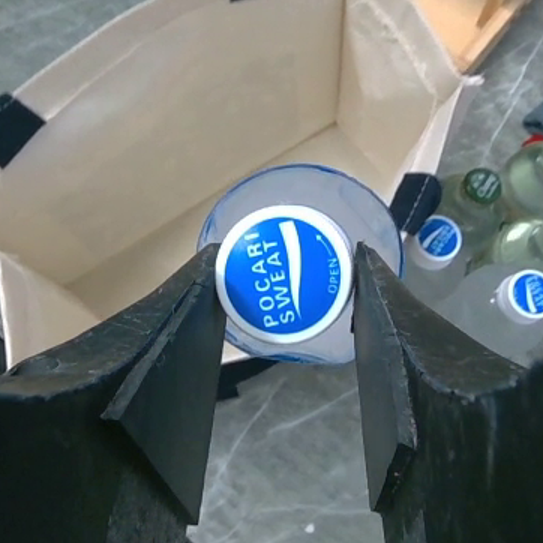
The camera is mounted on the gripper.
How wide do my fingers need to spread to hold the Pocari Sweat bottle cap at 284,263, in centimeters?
approximately 2.9cm
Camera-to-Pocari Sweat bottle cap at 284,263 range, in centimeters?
approximately 12.6cm
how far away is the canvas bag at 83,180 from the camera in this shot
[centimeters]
approximately 43.1cm
